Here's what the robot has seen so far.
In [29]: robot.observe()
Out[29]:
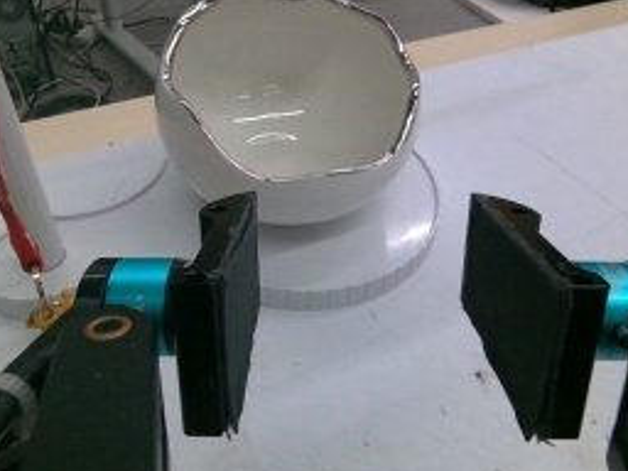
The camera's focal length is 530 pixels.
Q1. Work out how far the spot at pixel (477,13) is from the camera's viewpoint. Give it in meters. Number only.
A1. 2.194

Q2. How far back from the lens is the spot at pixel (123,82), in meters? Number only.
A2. 1.615

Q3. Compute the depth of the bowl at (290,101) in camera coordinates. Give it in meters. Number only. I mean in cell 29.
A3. 0.318

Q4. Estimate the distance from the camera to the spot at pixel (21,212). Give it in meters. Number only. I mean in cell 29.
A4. 0.233

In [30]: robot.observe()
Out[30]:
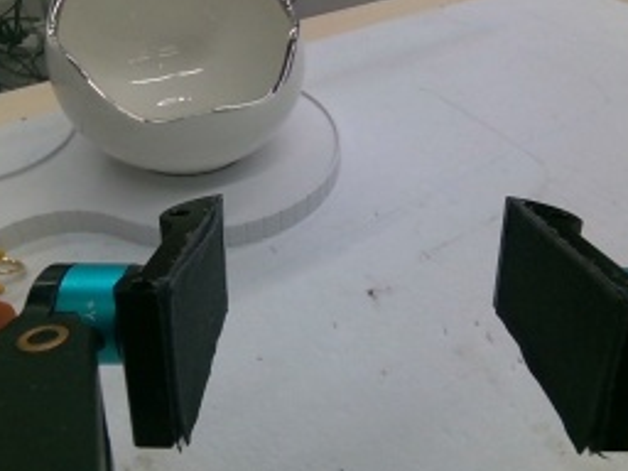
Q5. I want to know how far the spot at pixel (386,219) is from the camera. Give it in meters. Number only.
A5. 0.304

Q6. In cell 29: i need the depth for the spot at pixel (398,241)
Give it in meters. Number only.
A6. 0.289

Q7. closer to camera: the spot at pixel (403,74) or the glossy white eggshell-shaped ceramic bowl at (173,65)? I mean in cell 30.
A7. glossy white eggshell-shaped ceramic bowl at (173,65)

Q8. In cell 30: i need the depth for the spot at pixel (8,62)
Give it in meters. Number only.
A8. 1.612

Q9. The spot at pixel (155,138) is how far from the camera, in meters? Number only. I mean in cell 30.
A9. 0.251

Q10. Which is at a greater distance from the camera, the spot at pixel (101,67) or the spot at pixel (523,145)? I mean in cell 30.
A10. spot at pixel (523,145)

